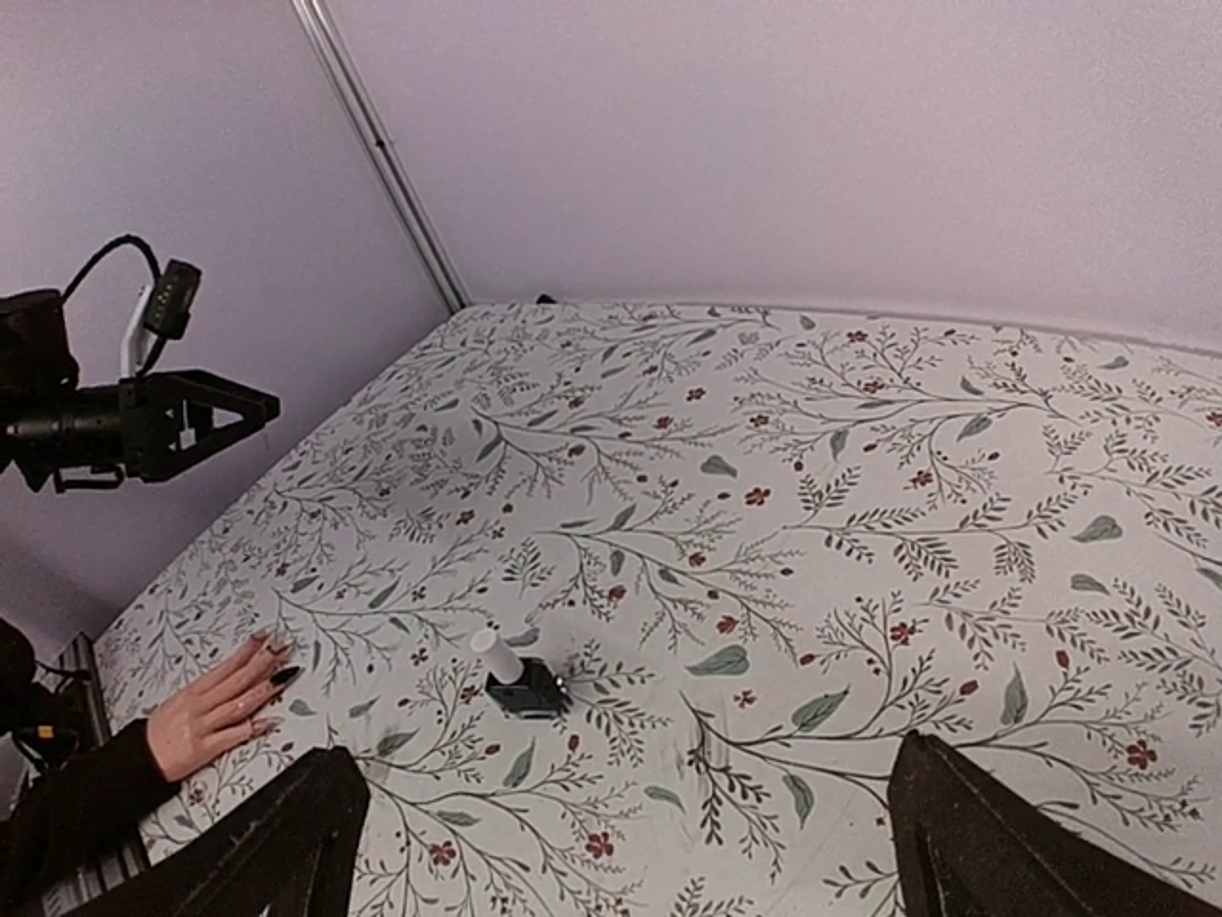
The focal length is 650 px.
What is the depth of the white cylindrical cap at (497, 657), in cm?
34.1
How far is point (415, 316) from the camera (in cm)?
94.0
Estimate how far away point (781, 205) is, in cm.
54.5
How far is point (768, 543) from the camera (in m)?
0.380
